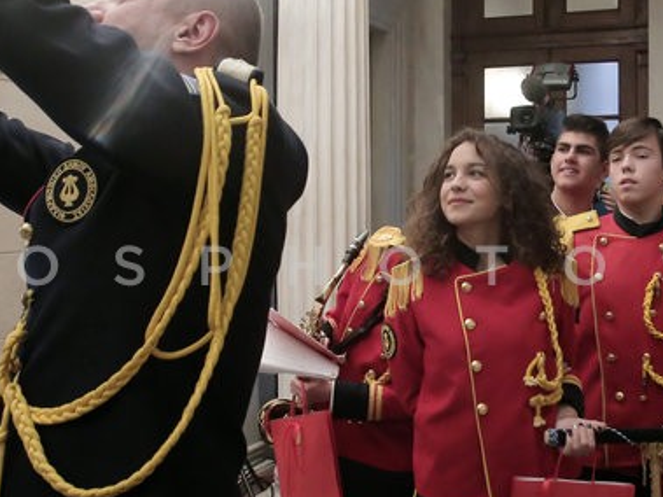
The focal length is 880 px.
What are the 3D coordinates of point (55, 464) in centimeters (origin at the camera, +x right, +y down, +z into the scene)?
(-27, 22, 95)

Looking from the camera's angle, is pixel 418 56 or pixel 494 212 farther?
pixel 418 56

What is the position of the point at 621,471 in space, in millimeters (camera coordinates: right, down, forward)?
(741, 571, 2148)

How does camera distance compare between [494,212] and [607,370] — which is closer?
[494,212]

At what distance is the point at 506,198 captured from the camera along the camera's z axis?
176 centimetres

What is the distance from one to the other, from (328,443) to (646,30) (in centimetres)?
500

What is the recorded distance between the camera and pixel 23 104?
11.0ft

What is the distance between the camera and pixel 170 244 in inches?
38.1

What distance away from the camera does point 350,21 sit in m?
4.09

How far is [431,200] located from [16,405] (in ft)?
3.46

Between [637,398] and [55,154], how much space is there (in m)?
1.59

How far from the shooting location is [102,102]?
882mm

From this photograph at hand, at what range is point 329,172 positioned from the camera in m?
4.00

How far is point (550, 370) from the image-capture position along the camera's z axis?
171 centimetres

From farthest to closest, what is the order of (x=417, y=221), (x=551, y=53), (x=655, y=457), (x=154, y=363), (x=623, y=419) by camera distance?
1. (x=551, y=53)
2. (x=623, y=419)
3. (x=417, y=221)
4. (x=655, y=457)
5. (x=154, y=363)

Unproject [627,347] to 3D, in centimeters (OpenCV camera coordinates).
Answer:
(77, 26, 220)

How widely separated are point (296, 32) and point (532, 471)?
282 centimetres

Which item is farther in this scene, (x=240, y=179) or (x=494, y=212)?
(x=494, y=212)

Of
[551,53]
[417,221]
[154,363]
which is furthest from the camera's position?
[551,53]

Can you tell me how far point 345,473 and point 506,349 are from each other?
2.57 feet

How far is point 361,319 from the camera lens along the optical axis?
7.45ft

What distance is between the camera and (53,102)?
0.88 metres

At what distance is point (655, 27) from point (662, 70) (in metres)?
0.31
